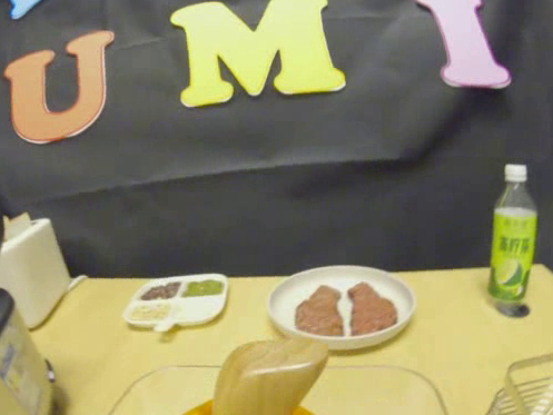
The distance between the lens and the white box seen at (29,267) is 19.6 inches.
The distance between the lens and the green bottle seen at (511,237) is 16.5 inches.
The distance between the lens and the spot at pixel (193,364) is 15.1 inches.
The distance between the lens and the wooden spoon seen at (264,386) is 3.5 inches.
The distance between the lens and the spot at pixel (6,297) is 9.9 inches.
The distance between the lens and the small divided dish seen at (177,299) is 21.6 inches.
